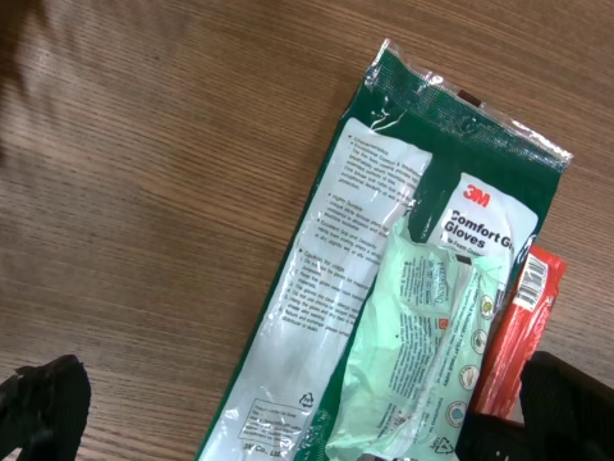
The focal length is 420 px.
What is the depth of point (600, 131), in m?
0.27
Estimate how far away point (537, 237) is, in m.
0.26
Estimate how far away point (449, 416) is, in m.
0.20
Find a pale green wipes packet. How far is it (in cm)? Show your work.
Position in the image: (416, 352)
Endpoints: (357, 334), (477, 372)
Size in pixels = sqrt((477 - 357)^2 + (372 - 334)^2) = 126 px
True size ≈ 6.3 cm
Depth = focal length * true size / size in pixels = 420 * 6.3 / 126 = 21.0 cm
